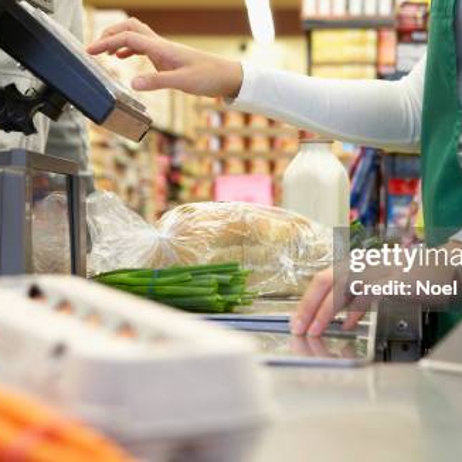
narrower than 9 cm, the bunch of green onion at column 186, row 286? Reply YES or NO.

YES

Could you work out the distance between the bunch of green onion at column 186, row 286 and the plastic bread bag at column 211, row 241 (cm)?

Roughly 27.2 cm.

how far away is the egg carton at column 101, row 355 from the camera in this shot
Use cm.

The egg carton at column 101, row 355 sits about 116.8 cm away.

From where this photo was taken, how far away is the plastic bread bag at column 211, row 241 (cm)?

The camera is 236.8 cm from the plastic bread bag at column 211, row 241.

